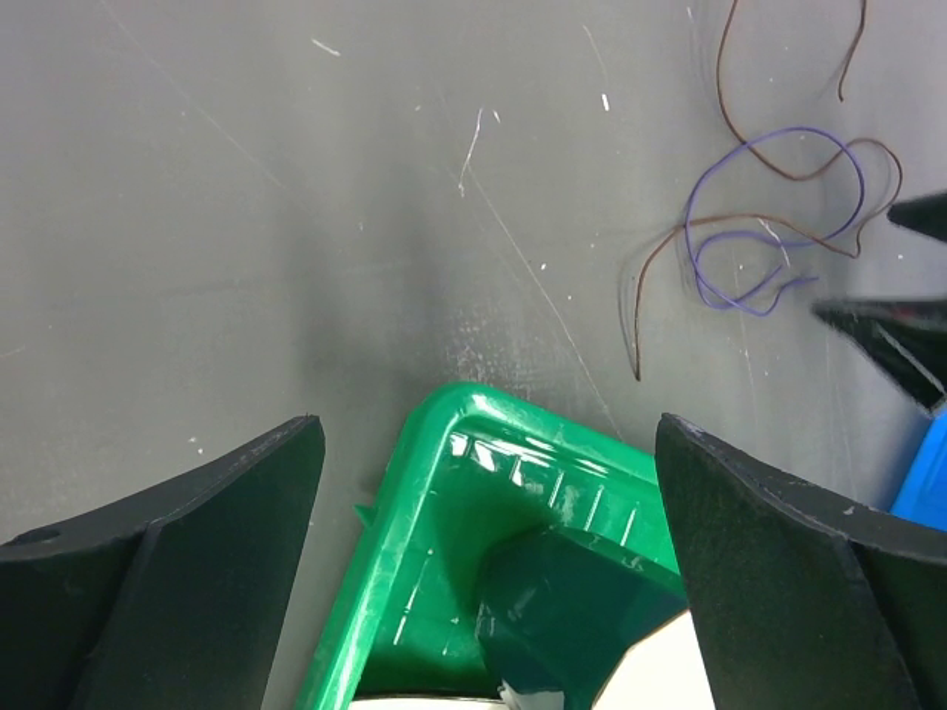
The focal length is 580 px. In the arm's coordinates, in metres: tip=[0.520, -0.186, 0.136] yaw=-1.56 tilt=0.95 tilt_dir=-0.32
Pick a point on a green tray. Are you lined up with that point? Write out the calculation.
Green tray: pixel (489, 466)
Spot straight below the gripper: (423, 414)
Gap right in the image ~ 0.050 m
Gap up in the image ~ -0.031 m
Image right, in the arm's axes = (cos(yaw), sin(yaw)) = (cos(-1.56), sin(-1.56)) = (0.011, -1.000)
Image up, in the arm's axes = (-sin(yaw), cos(yaw)) = (1.000, 0.011)
Move = gap right * image right + gap up * image up = 0.050 * (0.011, -1.000) + (-0.031) * (1.000, 0.011) = (-0.030, -0.050) m
New position = tip + move = (0.520, -0.186) + (-0.030, -0.050) = (0.490, -0.236) m
Distance to move = sqrt((-0.030)**2 + (-0.050)**2) = 0.058 m
Lined up (within 0.02 m)? 0.058 >= 0.02, so no
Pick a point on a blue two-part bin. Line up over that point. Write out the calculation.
Blue two-part bin: pixel (922, 499)
Spot straight below the gripper: (423, 414)
Gap right in the image ~ 0.351 m
Gap up in the image ~ -0.072 m
Image right, in the arm's axes = (cos(yaw), sin(yaw)) = (cos(-1.56), sin(-1.56)) = (0.011, -1.000)
Image up, in the arm's axes = (-sin(yaw), cos(yaw)) = (1.000, 0.011)
Move = gap right * image right + gap up * image up = 0.351 * (0.011, -1.000) + (-0.072) * (1.000, 0.011) = (-0.068, -0.352) m
New position = tip + move = (0.520, -0.186) + (-0.068, -0.352) = (0.452, -0.538) m
Distance to move = sqrt((-0.068)**2 + (-0.352)**2) = 0.359 m
Lined up to begin with (within 0.02 m)? 0.359 >= 0.02, so no
